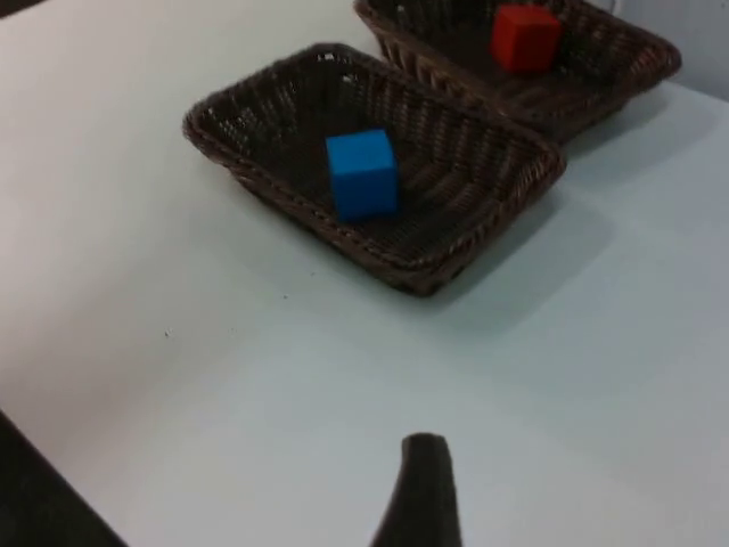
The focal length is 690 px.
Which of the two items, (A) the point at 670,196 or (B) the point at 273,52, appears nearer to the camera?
(A) the point at 670,196

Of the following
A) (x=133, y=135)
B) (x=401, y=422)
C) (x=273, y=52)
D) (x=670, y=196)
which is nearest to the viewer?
(x=401, y=422)

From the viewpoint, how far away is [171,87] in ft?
2.46

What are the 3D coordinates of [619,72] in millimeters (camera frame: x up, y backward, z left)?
(214, -679, -248)

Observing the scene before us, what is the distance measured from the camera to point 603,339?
499 mm

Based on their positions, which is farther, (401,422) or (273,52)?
(273,52)

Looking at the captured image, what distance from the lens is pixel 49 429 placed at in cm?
46.5

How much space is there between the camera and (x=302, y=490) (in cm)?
42.8

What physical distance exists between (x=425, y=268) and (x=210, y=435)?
0.592 ft

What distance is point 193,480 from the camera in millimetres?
435

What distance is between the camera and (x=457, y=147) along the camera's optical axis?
1.986 feet

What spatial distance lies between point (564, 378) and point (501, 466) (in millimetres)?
83

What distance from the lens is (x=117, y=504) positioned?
16.80 inches

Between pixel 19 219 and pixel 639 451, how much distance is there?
1.732 ft

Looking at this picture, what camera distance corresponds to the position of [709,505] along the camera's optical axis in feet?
1.35

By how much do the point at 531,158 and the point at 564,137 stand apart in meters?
0.07

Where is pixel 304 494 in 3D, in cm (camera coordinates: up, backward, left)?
(-12.3, -42.7, 3.6)

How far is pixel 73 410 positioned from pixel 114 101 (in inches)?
15.29

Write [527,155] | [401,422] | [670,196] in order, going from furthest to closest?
[670,196] > [527,155] > [401,422]

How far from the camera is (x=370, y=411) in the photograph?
46.5cm

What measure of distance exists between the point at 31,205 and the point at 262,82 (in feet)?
0.77

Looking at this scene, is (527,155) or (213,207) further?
(213,207)

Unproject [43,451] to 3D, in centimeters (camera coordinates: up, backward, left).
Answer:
(-10.2, -45.3, 20.6)
